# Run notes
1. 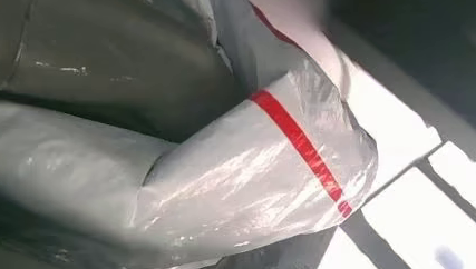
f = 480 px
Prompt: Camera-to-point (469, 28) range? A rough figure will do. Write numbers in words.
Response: three hundred seventy-four millimetres

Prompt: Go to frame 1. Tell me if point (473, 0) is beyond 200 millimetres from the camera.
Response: yes

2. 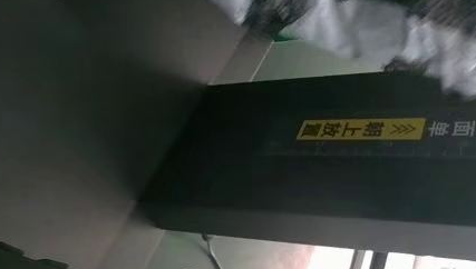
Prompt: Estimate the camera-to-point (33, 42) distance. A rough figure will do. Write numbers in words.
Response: three hundred thirty-seven millimetres

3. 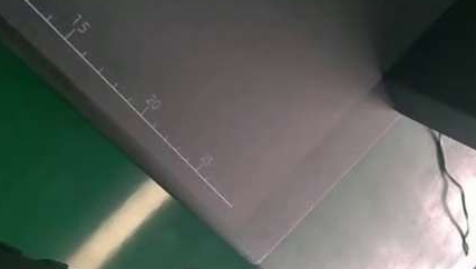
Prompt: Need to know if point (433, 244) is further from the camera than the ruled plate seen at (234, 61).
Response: yes

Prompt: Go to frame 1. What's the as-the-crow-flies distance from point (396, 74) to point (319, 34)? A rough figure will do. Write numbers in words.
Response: eighty-six millimetres

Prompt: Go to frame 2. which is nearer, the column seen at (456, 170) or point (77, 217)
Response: the column seen at (456, 170)

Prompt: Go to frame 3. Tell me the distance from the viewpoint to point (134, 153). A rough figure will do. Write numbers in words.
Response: two hundred sixty-three millimetres

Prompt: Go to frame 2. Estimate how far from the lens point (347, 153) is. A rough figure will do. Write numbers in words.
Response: three hundred fifty-one millimetres

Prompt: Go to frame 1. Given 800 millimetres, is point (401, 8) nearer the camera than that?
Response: yes

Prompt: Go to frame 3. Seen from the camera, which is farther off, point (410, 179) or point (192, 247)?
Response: point (410, 179)

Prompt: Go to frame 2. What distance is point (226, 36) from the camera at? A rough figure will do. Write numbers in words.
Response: five hundred forty millimetres

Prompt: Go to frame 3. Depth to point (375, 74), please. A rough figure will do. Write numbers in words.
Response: three hundred thirty-eight millimetres

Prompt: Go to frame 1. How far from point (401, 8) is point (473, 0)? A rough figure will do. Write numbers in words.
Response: fifty-six millimetres

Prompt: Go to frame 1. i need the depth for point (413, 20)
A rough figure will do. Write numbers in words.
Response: three hundred ninety-two millimetres

